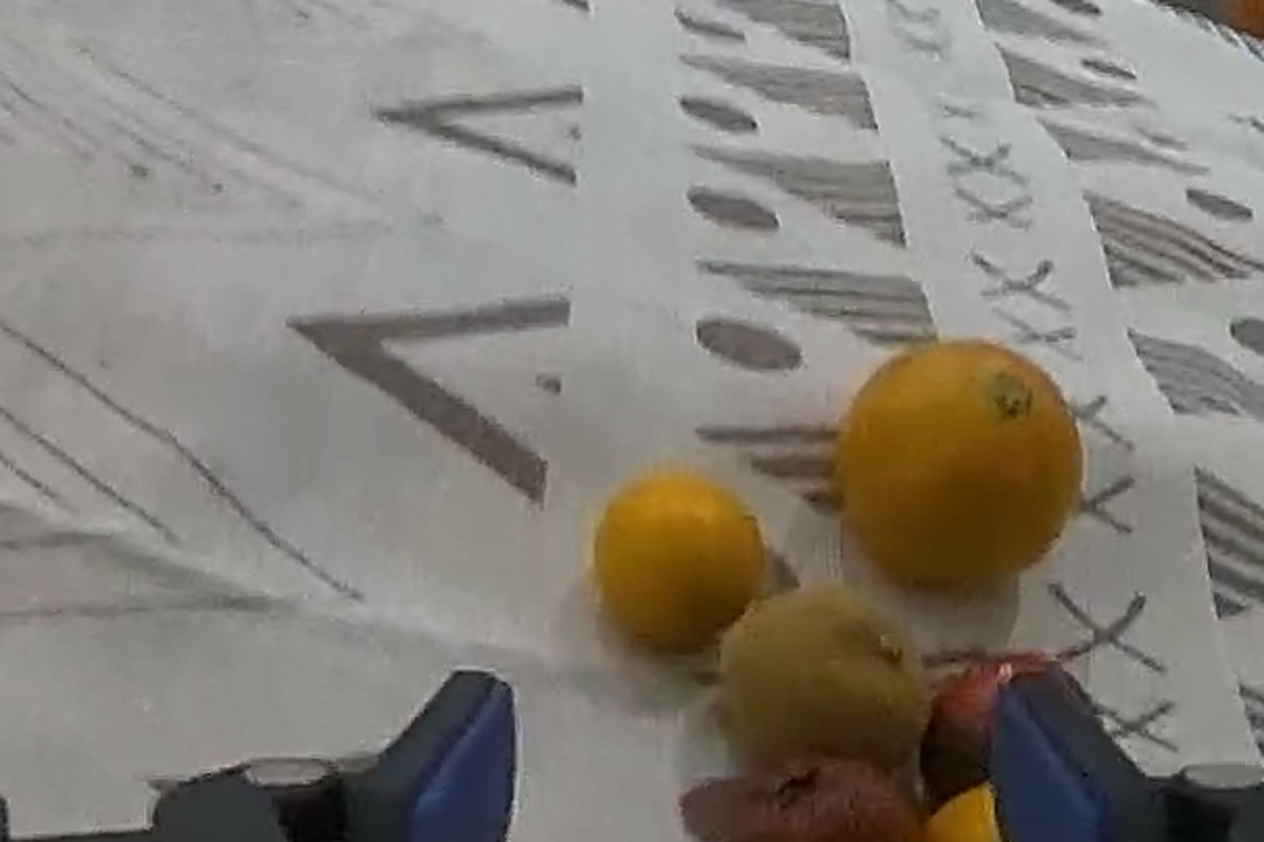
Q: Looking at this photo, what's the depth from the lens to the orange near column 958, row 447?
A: roughly 9.1 in
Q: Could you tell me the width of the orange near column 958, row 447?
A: roughly 1.5 in
